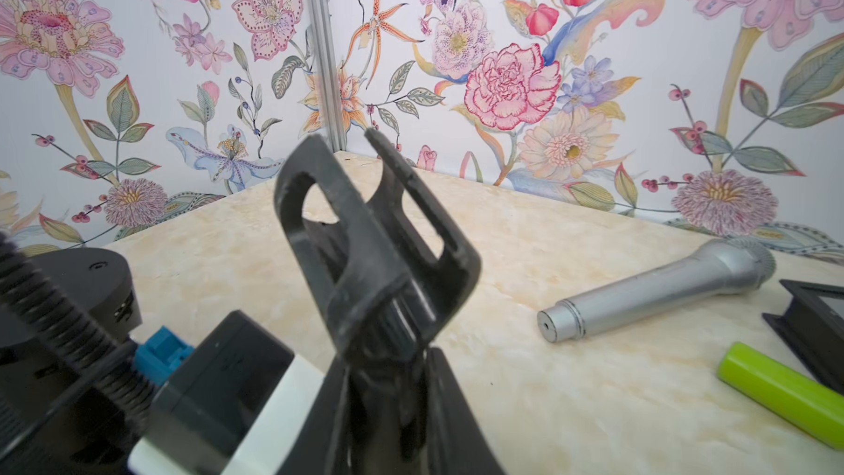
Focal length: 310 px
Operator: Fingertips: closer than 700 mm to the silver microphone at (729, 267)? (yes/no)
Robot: yes
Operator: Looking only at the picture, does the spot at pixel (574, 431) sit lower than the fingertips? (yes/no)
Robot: yes
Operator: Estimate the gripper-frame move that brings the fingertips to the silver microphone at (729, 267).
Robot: 320 mm right; 103 mm down; 175 mm forward
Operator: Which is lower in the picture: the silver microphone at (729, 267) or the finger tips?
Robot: the finger tips
